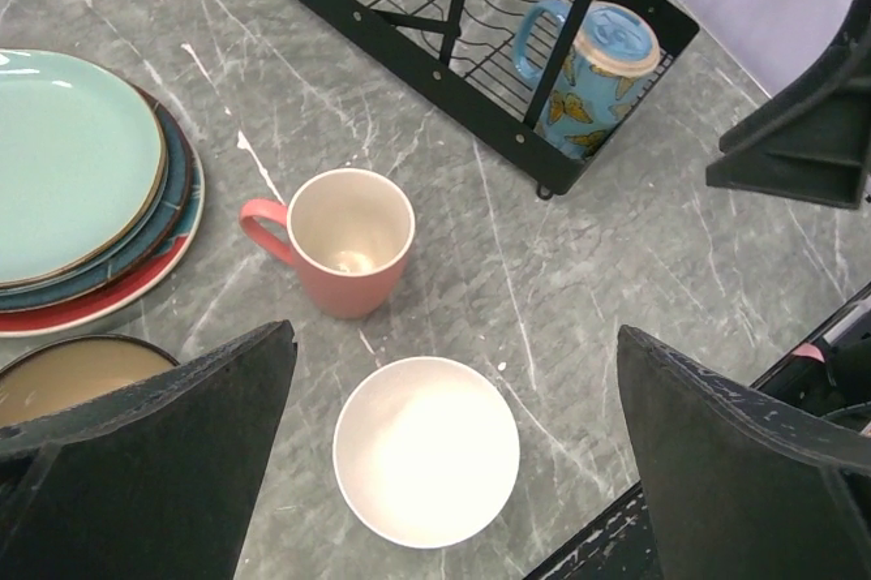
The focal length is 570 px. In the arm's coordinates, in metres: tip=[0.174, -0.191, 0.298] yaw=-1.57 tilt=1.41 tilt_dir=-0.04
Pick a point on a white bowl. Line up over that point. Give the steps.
White bowl: pixel (425, 446)
Going straight down, the gripper lands at: (364, 479)
Error right in the image ~ 0.041 m
Error up in the image ~ 0.028 m
Image right, in the arm's axes = (cos(yaw), sin(yaw)) = (cos(-1.57), sin(-1.57)) = (0.001, -1.000)
Image up, in the arm's axes = (-sin(yaw), cos(yaw)) = (1.000, 0.001)
Move = error right * image right + error up * image up = 0.041 * (0.001, -1.000) + 0.028 * (1.000, 0.001) = (0.028, -0.041) m
Goal = tip + move = (0.174, -0.191) + (0.028, -0.041) = (0.202, -0.232) m
Length of the move = sqrt(0.028**2 + (-0.041)**2) = 0.050 m
Lined up before moving (within 0.02 m)? 0.050 >= 0.02, so no
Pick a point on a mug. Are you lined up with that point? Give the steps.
Mug: pixel (348, 218)
Going straight down, the gripper lands at: (364, 479)
Error right in the image ~ -0.033 m
Error up in the image ~ 0.182 m
Image right, in the arm's axes = (cos(yaw), sin(yaw)) = (cos(-1.57), sin(-1.57)) = (0.001, -1.000)
Image up, in the arm's axes = (-sin(yaw), cos(yaw)) = (1.000, 0.001)
Move = error right * image right + error up * image up = -0.033 * (0.001, -1.000) + 0.182 * (1.000, 0.001) = (0.182, 0.033) m
Goal = tip + move = (0.174, -0.191) + (0.182, 0.033) = (0.356, -0.158) m
Length of the move = sqrt(0.182**2 + 0.033**2) = 0.185 m
Lined up (within 0.02 m)? 0.185 >= 0.02, so no
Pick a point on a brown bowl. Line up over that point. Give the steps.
Brown bowl: pixel (88, 365)
Going straight down, the gripper lands at: (364, 479)
Error right in the image ~ -0.171 m
Error up in the image ~ 0.053 m
Image right, in the arm's axes = (cos(yaw), sin(yaw)) = (cos(-1.57), sin(-1.57)) = (0.001, -1.000)
Image up, in the arm's axes = (-sin(yaw), cos(yaw)) = (1.000, 0.001)
Move = error right * image right + error up * image up = -0.171 * (0.001, -1.000) + 0.053 * (1.000, 0.001) = (0.053, 0.171) m
Goal = tip + move = (0.174, -0.191) + (0.053, 0.171) = (0.227, -0.020) m
Length of the move = sqrt(0.053**2 + 0.171**2) = 0.179 m
Lined up before moving (within 0.02 m)? 0.179 >= 0.02, so no
